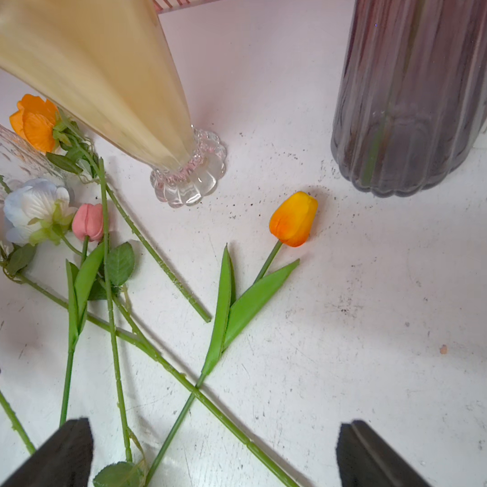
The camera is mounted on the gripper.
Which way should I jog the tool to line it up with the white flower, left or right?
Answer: left
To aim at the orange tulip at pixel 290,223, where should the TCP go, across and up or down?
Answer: right 2.3 in, then up 0.1 in
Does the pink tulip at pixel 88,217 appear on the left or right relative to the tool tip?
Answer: left
